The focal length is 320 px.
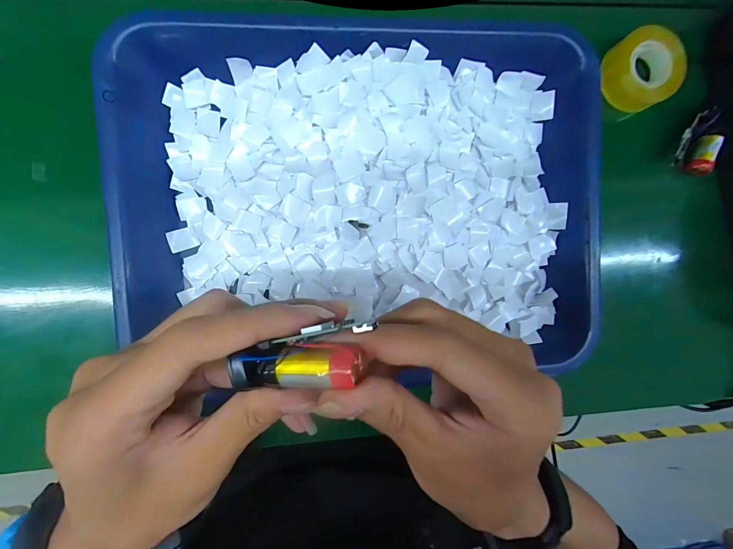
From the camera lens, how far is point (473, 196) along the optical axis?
0.226 meters

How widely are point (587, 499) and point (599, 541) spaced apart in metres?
0.028

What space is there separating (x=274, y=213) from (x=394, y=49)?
0.462 feet

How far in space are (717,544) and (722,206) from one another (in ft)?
5.745

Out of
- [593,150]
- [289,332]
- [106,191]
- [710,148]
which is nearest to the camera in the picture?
[289,332]

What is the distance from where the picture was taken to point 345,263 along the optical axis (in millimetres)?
231

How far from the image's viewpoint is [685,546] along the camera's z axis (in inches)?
50.01

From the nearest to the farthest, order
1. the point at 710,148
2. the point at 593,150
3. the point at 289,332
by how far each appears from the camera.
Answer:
1. the point at 289,332
2. the point at 593,150
3. the point at 710,148

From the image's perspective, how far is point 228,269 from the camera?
0.235 metres

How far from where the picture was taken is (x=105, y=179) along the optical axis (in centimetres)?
19.8

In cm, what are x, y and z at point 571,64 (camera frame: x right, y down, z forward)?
(14.7, -15.0, 22.6)

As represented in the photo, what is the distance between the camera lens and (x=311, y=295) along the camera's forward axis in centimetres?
23.8

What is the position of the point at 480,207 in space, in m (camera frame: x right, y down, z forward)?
(0.084, -0.050, 0.234)

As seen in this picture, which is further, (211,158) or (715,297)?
(715,297)

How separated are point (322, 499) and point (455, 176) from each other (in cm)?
28.7

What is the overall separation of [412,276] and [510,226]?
0.088 meters

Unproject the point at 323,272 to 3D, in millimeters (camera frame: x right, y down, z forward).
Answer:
(-32, -1, 232)

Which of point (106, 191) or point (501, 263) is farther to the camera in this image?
point (501, 263)

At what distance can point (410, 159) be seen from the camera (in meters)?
0.218

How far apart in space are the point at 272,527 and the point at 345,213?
10.31 inches

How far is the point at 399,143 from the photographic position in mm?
218

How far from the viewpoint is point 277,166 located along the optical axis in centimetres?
22.8

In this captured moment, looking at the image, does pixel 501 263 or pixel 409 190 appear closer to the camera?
pixel 409 190
